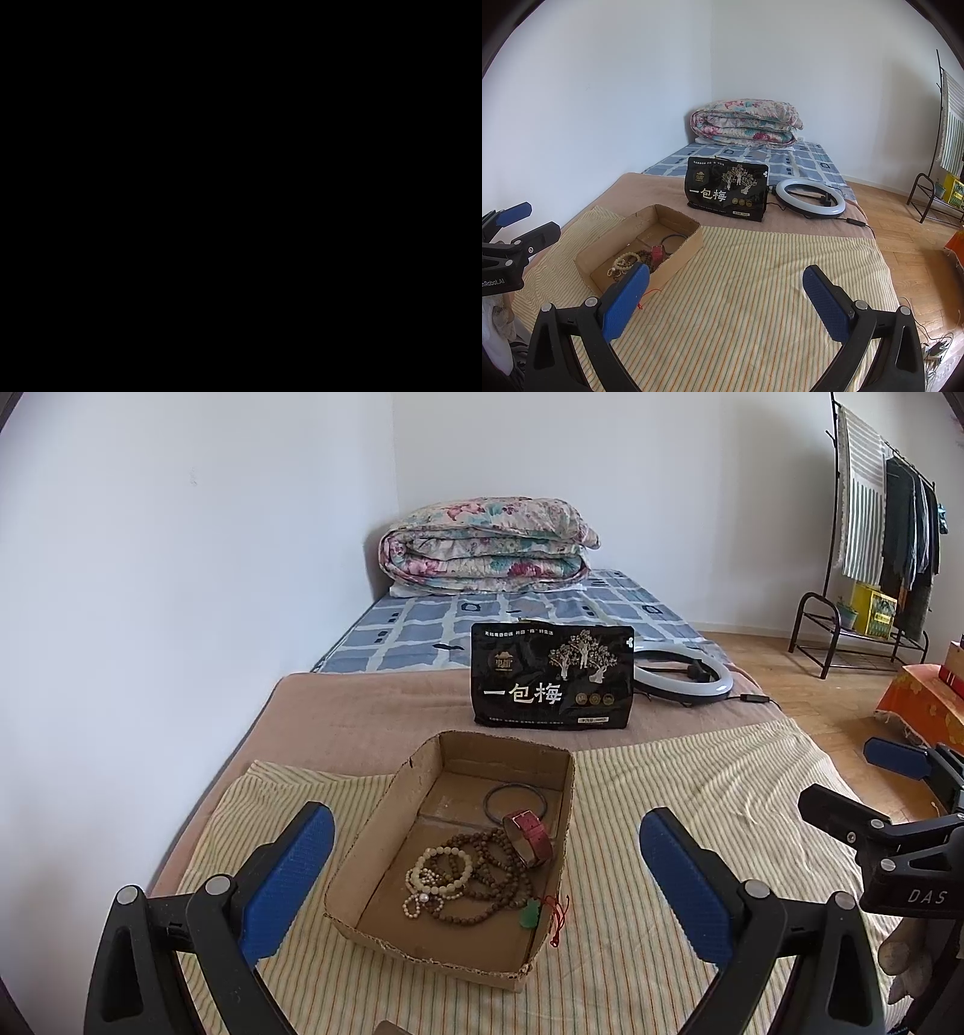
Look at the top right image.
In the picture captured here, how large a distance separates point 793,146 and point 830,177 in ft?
1.80

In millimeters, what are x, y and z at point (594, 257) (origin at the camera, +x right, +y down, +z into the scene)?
(-293, 109, 334)

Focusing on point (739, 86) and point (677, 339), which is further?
point (739, 86)

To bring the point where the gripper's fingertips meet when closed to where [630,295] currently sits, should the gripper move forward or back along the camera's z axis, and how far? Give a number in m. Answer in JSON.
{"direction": "back", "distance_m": 0.051}

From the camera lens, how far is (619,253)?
38.8cm

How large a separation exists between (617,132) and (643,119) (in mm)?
191

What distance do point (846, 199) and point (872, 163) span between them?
4.255 feet

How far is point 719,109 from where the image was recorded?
3.526 feet

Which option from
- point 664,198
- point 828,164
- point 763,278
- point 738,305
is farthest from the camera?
point 828,164

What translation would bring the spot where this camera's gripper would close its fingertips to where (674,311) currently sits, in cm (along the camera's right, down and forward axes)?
(-8.8, 14.2, 15.3)

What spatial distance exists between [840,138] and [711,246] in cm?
160.3

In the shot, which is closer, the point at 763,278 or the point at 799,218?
the point at 763,278

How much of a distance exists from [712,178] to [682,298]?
0.33 metres

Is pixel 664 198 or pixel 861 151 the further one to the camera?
pixel 861 151

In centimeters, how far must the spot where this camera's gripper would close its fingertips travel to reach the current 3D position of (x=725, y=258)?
27.0

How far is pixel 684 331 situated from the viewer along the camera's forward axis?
0.827ft

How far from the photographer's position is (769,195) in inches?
24.34

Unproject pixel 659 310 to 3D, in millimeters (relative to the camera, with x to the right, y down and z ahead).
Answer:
(-116, 180, 281)

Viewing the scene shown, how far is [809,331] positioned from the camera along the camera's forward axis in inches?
9.50

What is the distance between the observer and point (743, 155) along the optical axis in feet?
3.37

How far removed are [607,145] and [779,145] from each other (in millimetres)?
1008

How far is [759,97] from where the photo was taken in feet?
4.55

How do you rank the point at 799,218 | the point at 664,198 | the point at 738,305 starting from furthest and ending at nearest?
the point at 664,198 → the point at 799,218 → the point at 738,305

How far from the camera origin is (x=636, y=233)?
0.43 meters

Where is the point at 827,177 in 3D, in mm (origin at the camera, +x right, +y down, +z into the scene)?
(509, -158, 807)

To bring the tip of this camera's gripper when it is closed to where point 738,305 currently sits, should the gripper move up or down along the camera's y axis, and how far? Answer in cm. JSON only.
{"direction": "down", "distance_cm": 13.3}

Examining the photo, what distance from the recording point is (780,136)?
1.11 meters
